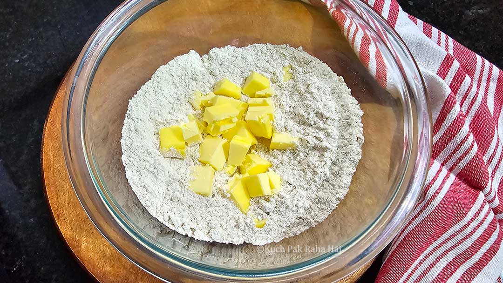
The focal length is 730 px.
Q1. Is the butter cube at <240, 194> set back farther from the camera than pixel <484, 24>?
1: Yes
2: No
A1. 2

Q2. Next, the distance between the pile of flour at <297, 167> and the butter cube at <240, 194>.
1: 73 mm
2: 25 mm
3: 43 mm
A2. 3

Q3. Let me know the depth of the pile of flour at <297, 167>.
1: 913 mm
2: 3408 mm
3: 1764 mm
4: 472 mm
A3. 4

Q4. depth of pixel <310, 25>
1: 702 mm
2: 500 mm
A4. 2

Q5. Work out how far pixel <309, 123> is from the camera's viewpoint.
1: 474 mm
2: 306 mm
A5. 1

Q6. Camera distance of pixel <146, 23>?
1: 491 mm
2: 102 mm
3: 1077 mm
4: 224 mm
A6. 1

